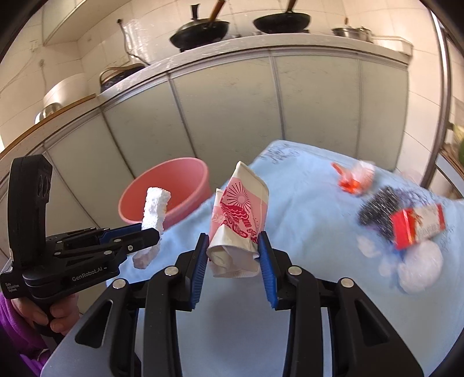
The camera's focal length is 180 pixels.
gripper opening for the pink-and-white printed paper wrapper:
1.6 inches.
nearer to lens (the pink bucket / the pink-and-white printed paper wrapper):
The pink-and-white printed paper wrapper.
